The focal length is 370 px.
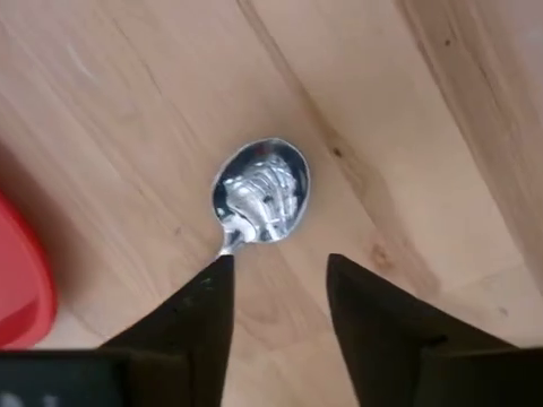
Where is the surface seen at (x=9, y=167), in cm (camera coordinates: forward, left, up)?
(19.9, 14.8, 2.0)

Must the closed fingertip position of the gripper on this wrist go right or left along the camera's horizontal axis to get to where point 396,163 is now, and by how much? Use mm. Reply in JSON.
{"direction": "right", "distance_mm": 49}

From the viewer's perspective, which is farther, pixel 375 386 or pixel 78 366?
pixel 375 386

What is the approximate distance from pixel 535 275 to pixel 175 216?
0.18 metres

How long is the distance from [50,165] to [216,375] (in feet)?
0.57

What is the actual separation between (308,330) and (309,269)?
0.04 meters

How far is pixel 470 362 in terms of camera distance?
0.05 m

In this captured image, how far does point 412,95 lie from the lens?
0.15 meters

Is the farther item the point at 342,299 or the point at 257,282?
the point at 257,282

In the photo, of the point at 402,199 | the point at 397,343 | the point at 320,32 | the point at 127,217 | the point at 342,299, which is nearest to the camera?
the point at 397,343

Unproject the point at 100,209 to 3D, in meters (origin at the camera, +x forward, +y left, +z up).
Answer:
(0.201, 0.096, -0.003)

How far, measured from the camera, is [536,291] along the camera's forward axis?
17.5 centimetres

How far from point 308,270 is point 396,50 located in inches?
4.35

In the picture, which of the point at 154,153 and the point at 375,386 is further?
the point at 154,153

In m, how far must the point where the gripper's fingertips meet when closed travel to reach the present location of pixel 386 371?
0.04

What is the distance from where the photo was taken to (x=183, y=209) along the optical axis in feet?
0.63

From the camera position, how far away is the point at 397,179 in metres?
0.17

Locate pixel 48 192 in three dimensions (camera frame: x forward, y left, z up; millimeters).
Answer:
(202, 128, 6)

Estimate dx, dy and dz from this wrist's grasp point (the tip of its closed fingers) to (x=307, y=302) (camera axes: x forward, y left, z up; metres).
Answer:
(0.091, -0.014, -0.034)

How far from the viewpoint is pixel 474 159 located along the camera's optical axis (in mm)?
156

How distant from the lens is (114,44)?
0.16 meters

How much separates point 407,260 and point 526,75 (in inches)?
3.57

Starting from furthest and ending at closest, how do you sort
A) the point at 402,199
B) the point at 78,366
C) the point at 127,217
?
1. the point at 127,217
2. the point at 402,199
3. the point at 78,366

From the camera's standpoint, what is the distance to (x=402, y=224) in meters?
0.17

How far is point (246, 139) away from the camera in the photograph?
169mm

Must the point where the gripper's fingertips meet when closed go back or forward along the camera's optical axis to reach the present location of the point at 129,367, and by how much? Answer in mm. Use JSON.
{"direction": "back", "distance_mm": 75}

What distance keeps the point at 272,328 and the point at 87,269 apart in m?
0.12
